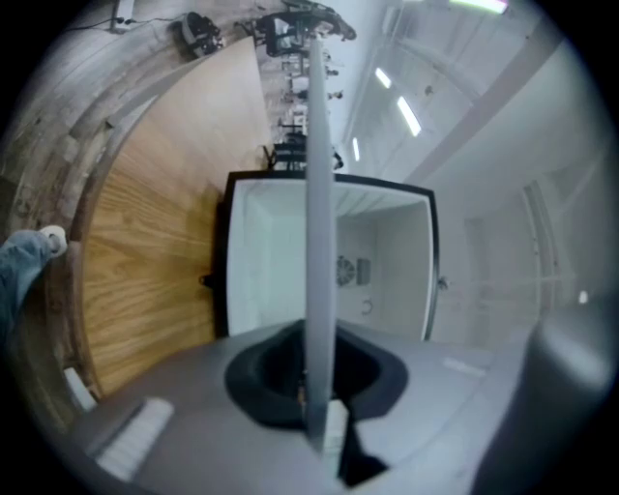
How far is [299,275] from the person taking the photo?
44.1cm

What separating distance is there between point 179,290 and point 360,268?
45.5 centimetres

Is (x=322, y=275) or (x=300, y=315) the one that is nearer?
(x=322, y=275)

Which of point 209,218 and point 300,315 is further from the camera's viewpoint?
point 300,315

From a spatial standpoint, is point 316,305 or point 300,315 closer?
point 316,305

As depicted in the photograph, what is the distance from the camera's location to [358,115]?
11.652ft

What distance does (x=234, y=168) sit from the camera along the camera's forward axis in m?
0.31

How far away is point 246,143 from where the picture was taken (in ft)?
1.16

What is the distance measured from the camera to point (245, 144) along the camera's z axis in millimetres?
347

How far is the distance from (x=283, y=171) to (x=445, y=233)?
10.403ft

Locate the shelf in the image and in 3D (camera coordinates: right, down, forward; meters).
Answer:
[319, 193], at (0.004, -0.024, 0.064)

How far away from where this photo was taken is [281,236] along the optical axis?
1.461 ft

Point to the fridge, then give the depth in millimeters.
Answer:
(386, 260), 416 millimeters

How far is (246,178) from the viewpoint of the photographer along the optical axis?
253mm

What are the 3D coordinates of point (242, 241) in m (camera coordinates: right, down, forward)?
(-0.139, -0.011, 0.282)

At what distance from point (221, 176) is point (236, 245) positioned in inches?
6.05

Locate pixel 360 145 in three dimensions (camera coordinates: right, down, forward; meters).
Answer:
(1.603, -3.272, 4.016)

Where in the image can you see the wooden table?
[145, 252]

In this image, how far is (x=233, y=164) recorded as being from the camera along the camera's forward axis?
306mm

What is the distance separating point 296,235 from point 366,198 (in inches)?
9.14
